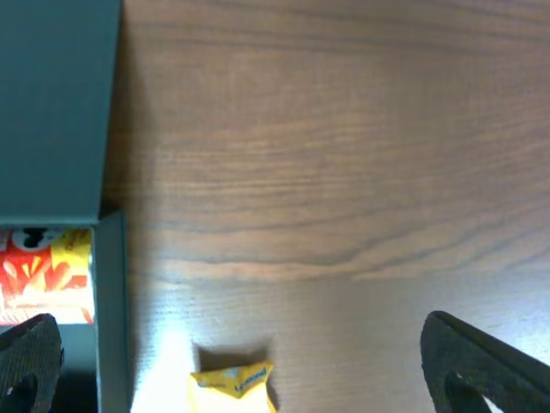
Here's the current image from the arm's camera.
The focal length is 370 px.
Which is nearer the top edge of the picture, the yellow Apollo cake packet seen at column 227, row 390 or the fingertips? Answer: The fingertips
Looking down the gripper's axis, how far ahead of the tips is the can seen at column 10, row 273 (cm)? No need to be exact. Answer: ~12 cm
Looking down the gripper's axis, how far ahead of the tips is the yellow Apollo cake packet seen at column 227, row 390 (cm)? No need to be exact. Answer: ~14 cm
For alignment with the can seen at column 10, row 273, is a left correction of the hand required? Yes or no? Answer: Yes
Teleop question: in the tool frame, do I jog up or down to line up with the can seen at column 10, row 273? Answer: Down
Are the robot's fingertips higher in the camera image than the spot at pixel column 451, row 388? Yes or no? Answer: Yes
